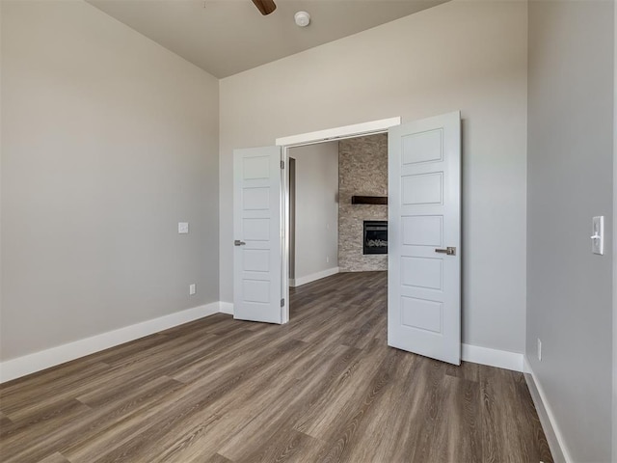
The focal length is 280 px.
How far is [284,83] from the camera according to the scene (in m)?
3.54

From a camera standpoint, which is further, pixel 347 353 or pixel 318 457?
pixel 347 353

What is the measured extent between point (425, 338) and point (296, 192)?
4.09m

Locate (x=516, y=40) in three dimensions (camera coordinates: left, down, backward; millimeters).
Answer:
(-1715, -1572, -2338)

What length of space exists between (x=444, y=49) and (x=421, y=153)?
100cm

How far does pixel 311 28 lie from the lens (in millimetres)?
2984

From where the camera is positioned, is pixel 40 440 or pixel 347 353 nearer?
pixel 40 440

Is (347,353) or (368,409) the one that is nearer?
(368,409)

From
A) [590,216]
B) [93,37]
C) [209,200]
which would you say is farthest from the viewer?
[209,200]

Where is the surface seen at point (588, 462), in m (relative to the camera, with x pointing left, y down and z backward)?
(-1.02, 0.84, -1.03)

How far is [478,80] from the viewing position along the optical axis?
2467mm

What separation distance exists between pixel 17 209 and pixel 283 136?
8.49ft

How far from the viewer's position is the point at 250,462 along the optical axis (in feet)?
4.61

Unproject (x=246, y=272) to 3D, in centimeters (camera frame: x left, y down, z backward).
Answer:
(80, 53, -364)

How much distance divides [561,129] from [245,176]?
3.02 meters

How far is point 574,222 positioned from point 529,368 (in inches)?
57.8

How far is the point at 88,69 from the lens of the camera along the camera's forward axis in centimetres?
265

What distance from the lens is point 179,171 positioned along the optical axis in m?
3.52

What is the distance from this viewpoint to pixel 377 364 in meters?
2.46

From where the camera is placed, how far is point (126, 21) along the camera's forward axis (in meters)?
2.89

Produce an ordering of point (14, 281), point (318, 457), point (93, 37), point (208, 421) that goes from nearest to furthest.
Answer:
point (318, 457), point (208, 421), point (14, 281), point (93, 37)

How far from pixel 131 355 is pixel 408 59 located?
388 cm

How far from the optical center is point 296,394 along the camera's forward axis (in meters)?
2.00
